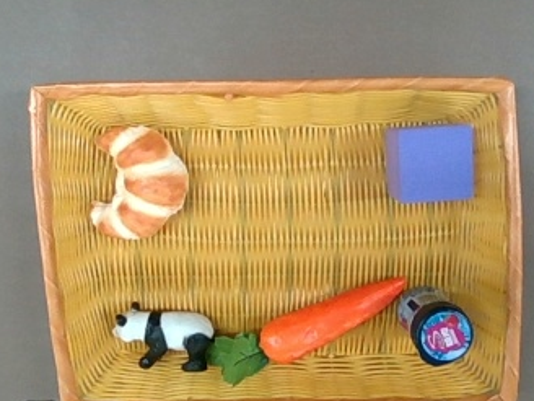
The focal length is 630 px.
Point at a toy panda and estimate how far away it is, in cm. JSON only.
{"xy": [165, 331], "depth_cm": 57.1}
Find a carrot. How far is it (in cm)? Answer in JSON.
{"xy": [313, 326], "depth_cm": 56.7}
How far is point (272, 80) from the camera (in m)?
0.574
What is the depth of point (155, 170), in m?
0.543
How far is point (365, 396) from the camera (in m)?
0.561
